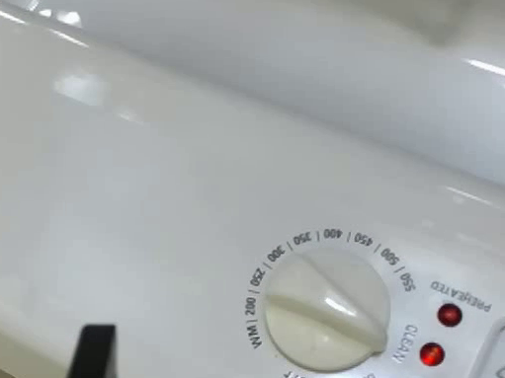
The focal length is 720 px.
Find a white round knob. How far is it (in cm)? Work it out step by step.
Location: (327, 300)
Edges: (264, 309), (388, 309)
Span in pixels = 388 - 264 = 124 px
Physical span ≈ 5.0 cm
Depth = focal length · physical span / span in pixels = 720 · 5.0 / 124 = 29.0 cm
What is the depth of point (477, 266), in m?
0.295
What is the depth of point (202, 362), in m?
0.307
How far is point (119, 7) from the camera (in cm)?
46.6
